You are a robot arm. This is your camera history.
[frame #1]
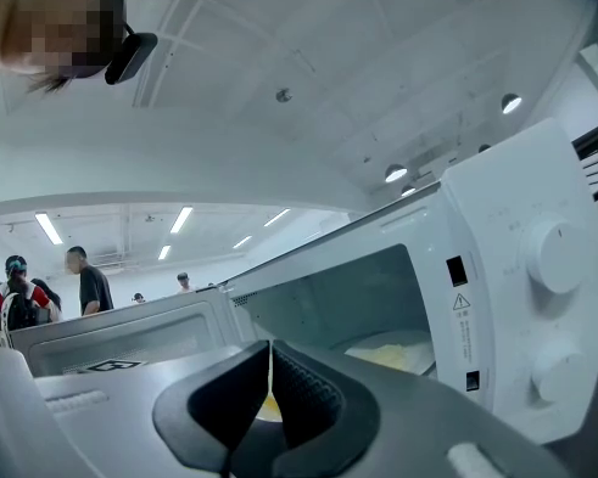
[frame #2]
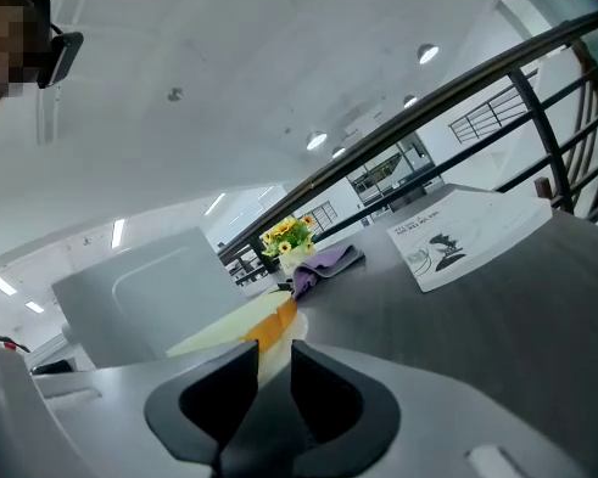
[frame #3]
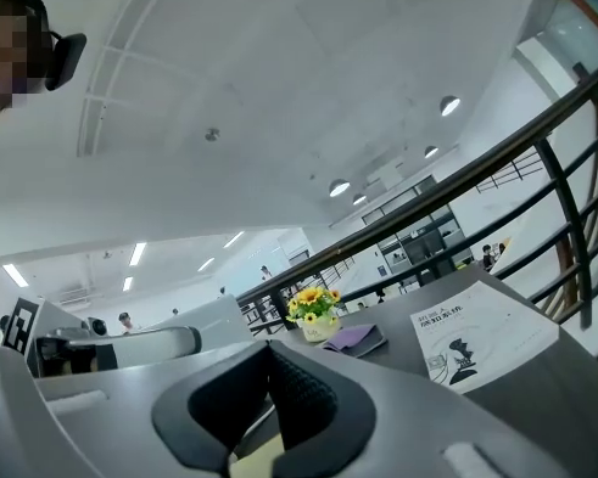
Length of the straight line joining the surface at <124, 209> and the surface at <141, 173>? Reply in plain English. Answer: Best guess: 2.2 ft.
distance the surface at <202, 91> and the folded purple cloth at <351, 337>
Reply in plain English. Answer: It's about 10.0 ft.
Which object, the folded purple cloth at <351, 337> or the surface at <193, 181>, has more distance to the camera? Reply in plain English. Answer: The surface at <193, 181> is deeper.
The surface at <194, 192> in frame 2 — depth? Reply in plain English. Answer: Approximately 8.4 ft.
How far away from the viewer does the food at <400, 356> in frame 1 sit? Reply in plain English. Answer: Somewhere near 0.7 ft.
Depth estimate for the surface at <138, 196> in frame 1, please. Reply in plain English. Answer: 4.6 ft or so.
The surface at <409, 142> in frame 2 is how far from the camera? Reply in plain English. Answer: About 20.3 ft.
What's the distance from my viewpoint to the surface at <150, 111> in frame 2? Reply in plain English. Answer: 6.3 ft.
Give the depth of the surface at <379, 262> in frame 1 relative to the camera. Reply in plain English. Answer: The camera is 1.3 ft from the surface at <379, 262> in frame 1.
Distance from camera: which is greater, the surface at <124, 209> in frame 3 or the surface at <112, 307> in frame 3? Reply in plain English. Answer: The surface at <112, 307> in frame 3 is the farther one.
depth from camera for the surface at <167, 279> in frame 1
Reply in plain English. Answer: Maybe 16.6 ft.
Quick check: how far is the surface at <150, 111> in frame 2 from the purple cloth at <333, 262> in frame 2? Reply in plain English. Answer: It comes to 11.0 ft.
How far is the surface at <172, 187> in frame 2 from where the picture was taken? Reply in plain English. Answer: Somewhere near 7.4 ft.
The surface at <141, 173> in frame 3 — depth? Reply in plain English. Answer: Its depth is about 6.5 ft.
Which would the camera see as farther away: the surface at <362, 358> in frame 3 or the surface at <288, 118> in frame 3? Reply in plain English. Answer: My answer is the surface at <288, 118> in frame 3.
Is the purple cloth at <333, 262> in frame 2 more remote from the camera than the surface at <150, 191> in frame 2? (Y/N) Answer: N
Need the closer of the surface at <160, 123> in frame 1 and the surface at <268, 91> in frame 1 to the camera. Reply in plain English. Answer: The surface at <160, 123> in frame 1 is closest.
